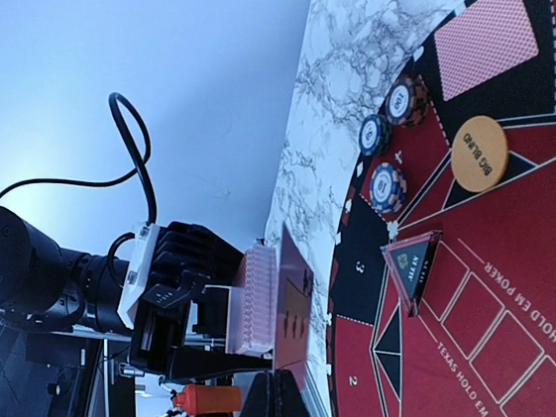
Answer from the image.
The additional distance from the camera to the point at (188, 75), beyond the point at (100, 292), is 15.2 in.
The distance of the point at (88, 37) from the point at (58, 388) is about 202.8 in.
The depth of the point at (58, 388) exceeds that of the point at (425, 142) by 137.3 in.
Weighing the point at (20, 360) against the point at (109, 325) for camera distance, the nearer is the point at (109, 325).
